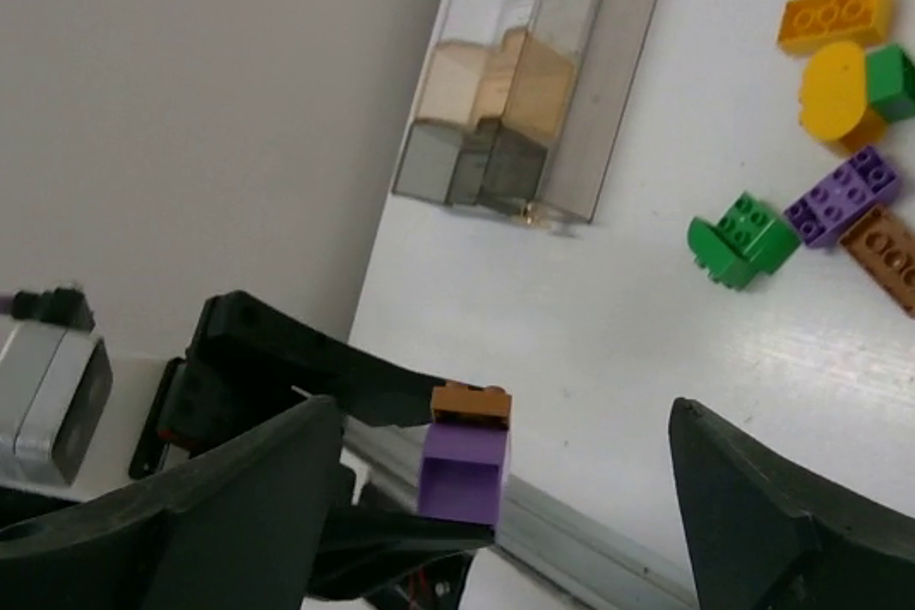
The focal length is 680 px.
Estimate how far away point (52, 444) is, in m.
0.197
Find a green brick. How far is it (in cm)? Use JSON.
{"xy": [893, 72], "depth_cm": 37.3}
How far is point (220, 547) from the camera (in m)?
0.093
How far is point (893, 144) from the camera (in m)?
0.396
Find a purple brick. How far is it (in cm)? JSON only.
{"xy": [862, 184], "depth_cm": 38.6}
